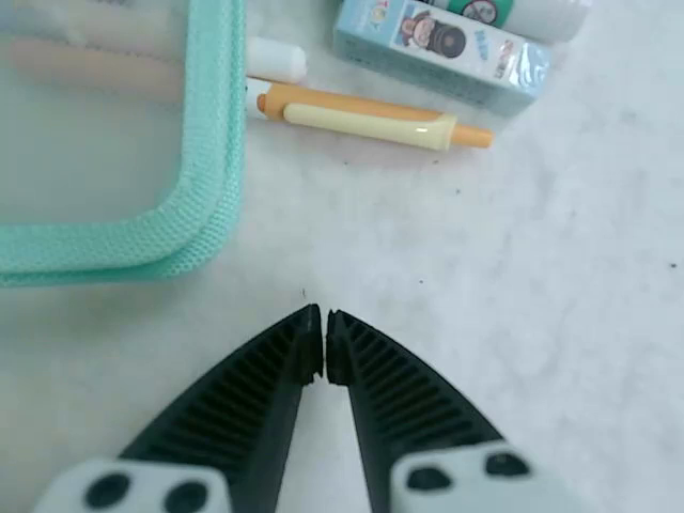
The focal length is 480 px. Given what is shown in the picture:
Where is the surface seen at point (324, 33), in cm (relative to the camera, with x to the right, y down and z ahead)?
(-1.0, -8.5, 18.4)

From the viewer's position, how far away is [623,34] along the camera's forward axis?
19.3 cm

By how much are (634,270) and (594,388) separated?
0.154 feet

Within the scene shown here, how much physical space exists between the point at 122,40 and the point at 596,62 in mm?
177

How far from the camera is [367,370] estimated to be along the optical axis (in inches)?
4.38

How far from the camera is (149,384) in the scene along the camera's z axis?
17.0 cm

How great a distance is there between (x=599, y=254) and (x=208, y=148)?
146 mm

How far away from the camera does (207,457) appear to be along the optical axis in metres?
0.08

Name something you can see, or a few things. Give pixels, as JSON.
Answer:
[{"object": "glue stick", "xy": [545, 14]}]

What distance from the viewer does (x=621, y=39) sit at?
0.631 feet

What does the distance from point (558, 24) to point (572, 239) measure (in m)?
0.08

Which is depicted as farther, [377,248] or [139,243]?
[377,248]

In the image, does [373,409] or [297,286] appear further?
[297,286]

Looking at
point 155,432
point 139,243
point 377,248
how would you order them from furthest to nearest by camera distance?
point 377,248, point 139,243, point 155,432

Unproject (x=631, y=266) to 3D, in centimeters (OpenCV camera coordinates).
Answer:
(10.6, 0.4, 18.4)

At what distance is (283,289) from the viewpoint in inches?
6.94

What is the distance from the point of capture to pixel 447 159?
18.4cm

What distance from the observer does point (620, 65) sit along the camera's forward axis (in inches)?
7.58
